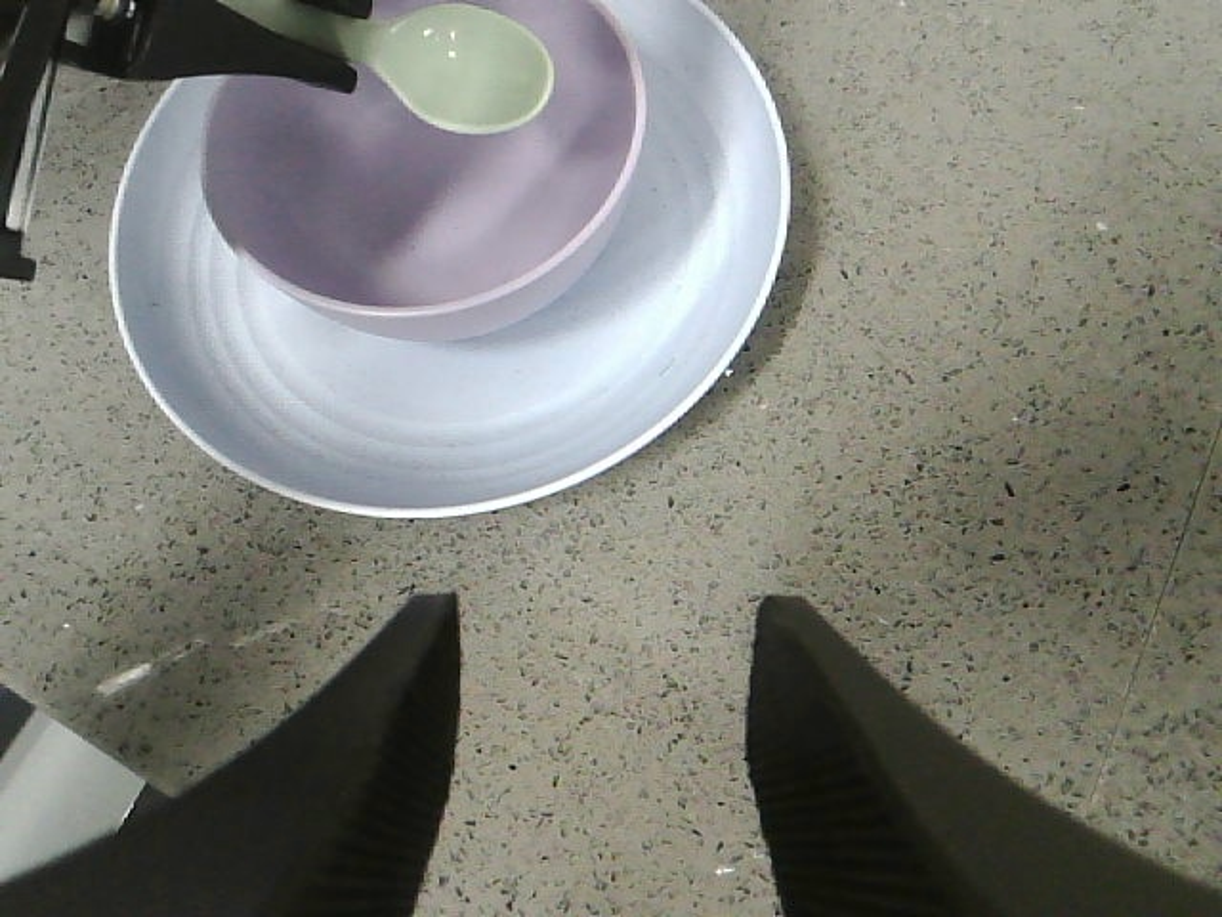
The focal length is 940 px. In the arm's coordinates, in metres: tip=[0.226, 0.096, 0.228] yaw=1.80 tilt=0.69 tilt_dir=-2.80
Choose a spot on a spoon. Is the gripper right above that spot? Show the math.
Spoon: at (464, 65)
Going straight down, the gripper lands at: (652, 704)
Error right in the picture ≈ -0.050 m
Error up in the picture ≈ 0.172 m
Picture right, in the arm's axes = (cos(yaw), sin(yaw)) = (cos(1.80), sin(1.80)) = (-0.227, 0.974)
Picture up, in the arm's axes = (-sin(yaw), cos(yaw)) = (-0.974, -0.227)
Move = error right × picture right + error up × picture up = -0.050 × (-0.227, 0.974) + 0.172 × (-0.974, -0.227) = (-0.156, -0.088) m
Target = tip + move = (0.226, 0.096) + (-0.156, -0.088) = (0.070, 0.008) m
Length of the move = √((-0.156)² + (-0.088)²) = 0.179 m
Lined up (within 0.02 m)? 0.179 ≥ 0.02, so no
